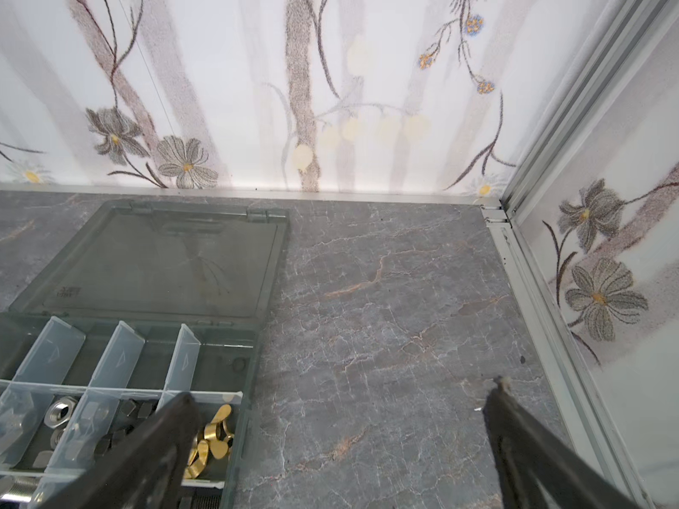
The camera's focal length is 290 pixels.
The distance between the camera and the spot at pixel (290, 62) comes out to 38.8 cm.
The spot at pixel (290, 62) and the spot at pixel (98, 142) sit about 35.2 cm from each other.
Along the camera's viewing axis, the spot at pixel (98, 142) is 47.2 cm out.
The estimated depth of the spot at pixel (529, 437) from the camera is 7.5 cm.
